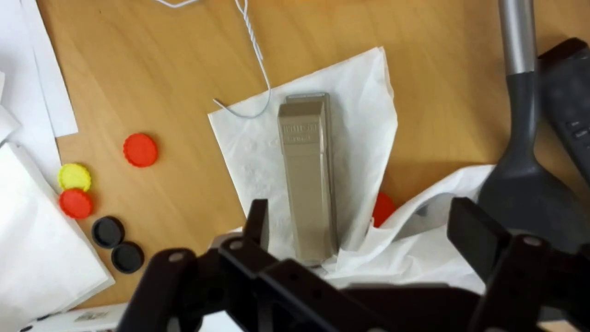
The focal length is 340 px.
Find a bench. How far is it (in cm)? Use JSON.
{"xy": [174, 69], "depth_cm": 30.6}
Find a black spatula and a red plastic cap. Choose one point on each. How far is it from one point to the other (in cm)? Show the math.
Black spatula: pixel (525, 185), depth ≈ 27.1 cm
Red plastic cap: pixel (140, 150), depth ≈ 31.9 cm
Difference across the image ≈ 33.2 cm
Depth difference = 31.9 - 27.1 = 4.8 cm
Distance = √(difference across the image² + depth difference²) = √(33.2² + 4.8²) = 33.5 cm
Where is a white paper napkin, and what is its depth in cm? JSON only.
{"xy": [362, 133], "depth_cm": 27.5}
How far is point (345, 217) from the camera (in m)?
0.296
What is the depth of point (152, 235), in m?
0.337
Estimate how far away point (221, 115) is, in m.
0.306
